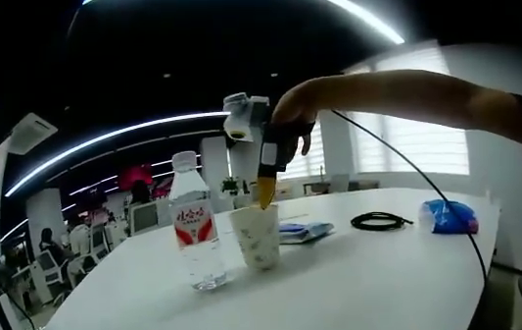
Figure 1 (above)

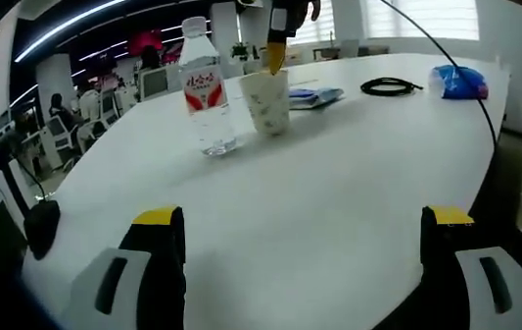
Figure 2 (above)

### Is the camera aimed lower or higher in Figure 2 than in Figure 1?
lower

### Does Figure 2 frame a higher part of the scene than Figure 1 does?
no

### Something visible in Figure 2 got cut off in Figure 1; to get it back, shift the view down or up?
down

